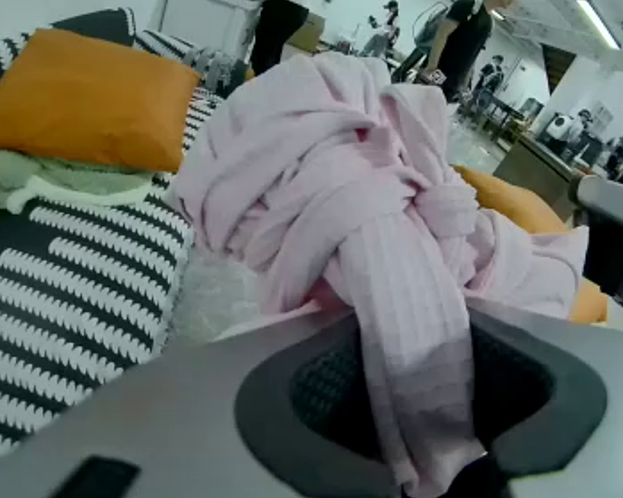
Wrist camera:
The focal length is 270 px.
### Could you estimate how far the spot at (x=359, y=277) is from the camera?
9.7 centimetres

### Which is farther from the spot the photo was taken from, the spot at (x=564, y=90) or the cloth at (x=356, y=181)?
the spot at (x=564, y=90)

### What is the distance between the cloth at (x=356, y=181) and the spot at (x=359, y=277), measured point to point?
3.6 centimetres

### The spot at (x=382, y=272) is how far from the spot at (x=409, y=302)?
1.4 centimetres

